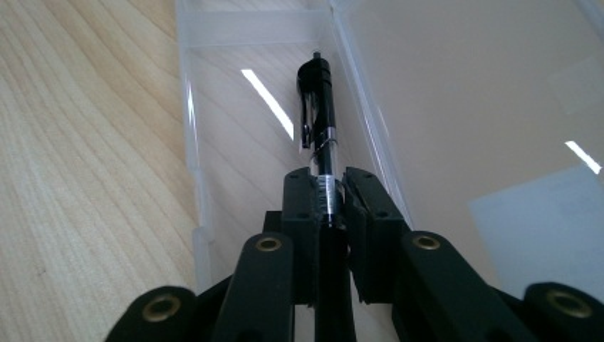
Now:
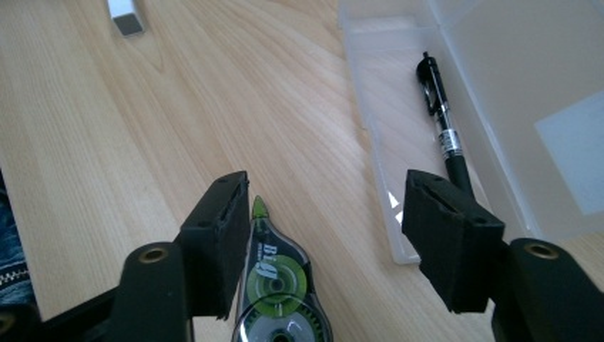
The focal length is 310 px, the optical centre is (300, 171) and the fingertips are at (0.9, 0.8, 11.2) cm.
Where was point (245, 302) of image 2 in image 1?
out of view
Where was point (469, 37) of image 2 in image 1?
[379, 31]
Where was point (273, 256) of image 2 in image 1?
out of view
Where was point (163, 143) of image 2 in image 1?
out of view
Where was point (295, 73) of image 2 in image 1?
[97, 67]
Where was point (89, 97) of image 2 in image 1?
out of view
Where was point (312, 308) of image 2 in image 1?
out of view
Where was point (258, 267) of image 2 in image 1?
out of view
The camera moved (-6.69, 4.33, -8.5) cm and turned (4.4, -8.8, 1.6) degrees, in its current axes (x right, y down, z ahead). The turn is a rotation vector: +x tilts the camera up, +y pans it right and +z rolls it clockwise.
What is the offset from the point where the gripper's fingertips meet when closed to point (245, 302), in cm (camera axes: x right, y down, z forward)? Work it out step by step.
In image 1: out of view, so can't triangulate
Estimated depth ≈ 15.5 cm
Right of the camera = (x − centre x) × depth ÷ focal length = (245 − 300) × 15.5 ÷ 310 = -2.8 cm
Down from the camera = (y − centre y) × depth ÷ focal length = (302 − 171) × 15.5 ÷ 310 = 6.5 cm
From the fingertips = (right, down, depth) − fingertips = (-2.8, 6.5, 15.5) − (0.9, 0.8, 11.2) = (-3.7, 5.7, 4.3) cm
Between the fingers? no
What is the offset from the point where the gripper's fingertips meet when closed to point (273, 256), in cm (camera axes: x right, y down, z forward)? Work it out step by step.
In image 1: out of view, so can't triangulate
Estimated depth ≈ 16.5 cm
Right of the camera = (x − centre x) × depth ÷ focal length = (273 − 300) × 16.5 ÷ 310 = -1.4 cm
Down from the camera = (y − centre y) × depth ÷ focal length = (256 − 171) × 16.5 ÷ 310 = 4.5 cm
From the fingertips = (right, down, depth) − fingertips = (-1.4, 4.5, 16.5) − (0.9, 0.8, 11.2) = (-2.3, 3.7, 5.3) cm
Between the fingers? no
